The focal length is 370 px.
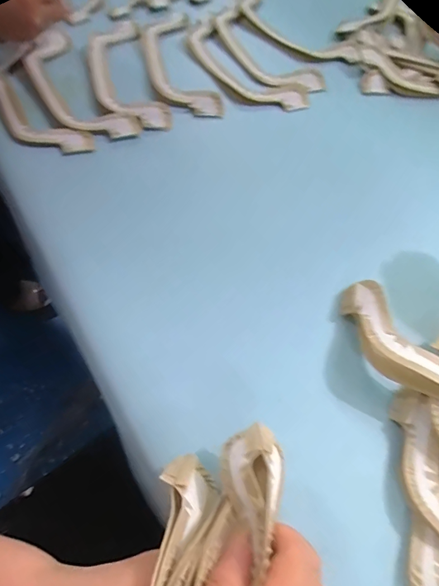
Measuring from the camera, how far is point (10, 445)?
0.960 m

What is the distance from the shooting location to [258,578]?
0.605 feet

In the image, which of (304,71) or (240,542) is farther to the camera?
(304,71)

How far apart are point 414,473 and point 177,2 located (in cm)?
77.7

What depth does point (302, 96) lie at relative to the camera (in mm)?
520

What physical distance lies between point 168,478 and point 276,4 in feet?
2.769

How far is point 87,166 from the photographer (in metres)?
0.459

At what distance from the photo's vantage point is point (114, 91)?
0.512 meters

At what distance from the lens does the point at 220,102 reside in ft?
1.655

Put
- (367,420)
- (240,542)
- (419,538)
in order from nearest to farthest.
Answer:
(240,542) < (419,538) < (367,420)

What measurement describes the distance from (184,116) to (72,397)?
33.72 inches

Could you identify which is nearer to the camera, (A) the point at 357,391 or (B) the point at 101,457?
(A) the point at 357,391

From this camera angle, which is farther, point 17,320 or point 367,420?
point 17,320

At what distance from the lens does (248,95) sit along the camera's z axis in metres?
0.506

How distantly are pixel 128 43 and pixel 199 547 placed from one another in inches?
24.65

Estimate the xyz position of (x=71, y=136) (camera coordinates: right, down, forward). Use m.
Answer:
(-0.179, -0.189, 0.452)

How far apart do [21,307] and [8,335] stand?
0.325ft

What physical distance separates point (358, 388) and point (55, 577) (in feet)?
0.833

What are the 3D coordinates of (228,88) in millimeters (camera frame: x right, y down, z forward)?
(13, -276, 505)

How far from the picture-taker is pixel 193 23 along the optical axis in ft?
2.007

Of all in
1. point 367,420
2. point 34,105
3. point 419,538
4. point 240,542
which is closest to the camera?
point 240,542

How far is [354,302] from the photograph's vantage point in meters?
0.338

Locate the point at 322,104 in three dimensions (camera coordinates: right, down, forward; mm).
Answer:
(144, -264, 521)
